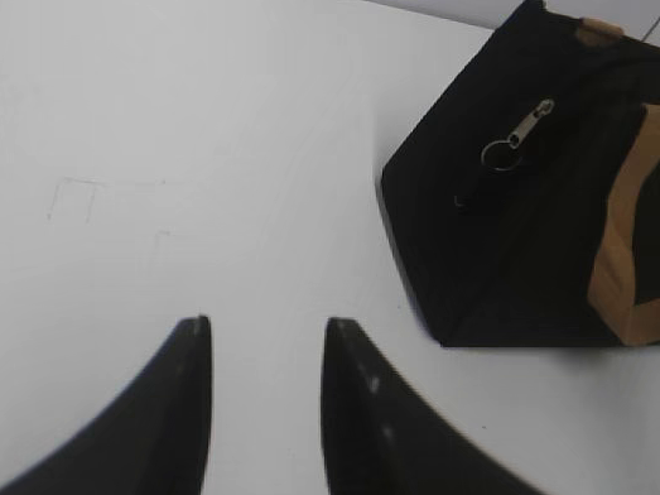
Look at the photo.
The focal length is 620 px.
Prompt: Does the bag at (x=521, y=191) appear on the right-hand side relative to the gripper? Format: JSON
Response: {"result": true}

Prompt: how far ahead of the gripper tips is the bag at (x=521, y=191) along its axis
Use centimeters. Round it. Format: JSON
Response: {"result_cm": 19}

